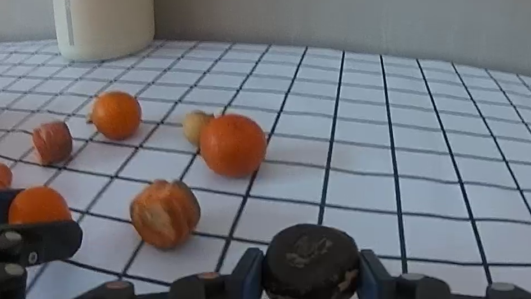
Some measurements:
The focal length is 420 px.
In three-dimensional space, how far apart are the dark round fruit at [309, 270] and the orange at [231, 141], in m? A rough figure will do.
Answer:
Approx. 0.14 m.
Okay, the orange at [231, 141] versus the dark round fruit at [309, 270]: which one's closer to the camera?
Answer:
The dark round fruit.
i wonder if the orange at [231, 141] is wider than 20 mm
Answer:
Yes.
